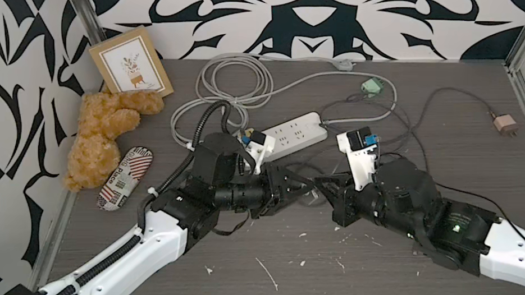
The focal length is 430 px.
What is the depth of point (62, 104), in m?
1.016
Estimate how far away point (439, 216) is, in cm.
59.3
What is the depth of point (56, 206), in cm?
100.0
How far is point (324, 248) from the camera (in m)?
0.900
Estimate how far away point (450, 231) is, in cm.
55.1
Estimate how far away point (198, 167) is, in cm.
62.5
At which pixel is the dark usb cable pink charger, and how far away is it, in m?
(416, 117), 1.114 m
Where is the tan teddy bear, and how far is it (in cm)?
(105, 116), 99.1 cm
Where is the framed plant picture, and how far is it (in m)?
(130, 62), 1.073 m
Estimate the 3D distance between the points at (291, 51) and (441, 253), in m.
0.811
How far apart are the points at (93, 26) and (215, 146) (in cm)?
70.3
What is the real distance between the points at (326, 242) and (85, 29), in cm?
82.8
